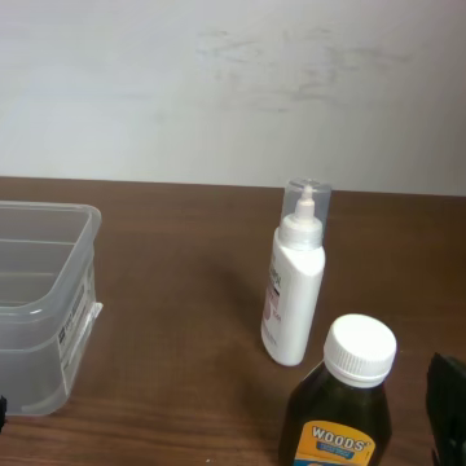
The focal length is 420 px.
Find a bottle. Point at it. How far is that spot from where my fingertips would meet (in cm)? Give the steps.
Where the fingertips would meet: at (190, 385), depth ≈ 9.5 cm
Bottle: at (338, 418), depth ≈ 19.9 cm
Ahead = object depth − fingertip depth = 19.9 − 9.5 = 10.4 cm
Right of the fingertips ≈ 7.0 cm
Down from the fingertips ≈ 5.4 cm
Distance = √(ahead² + right² + down²) = √(10.4² + 7.0² + 5.4²) = 13.6 cm
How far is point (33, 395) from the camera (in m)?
0.271
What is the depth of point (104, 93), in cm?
57.3
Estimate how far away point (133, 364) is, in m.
0.322
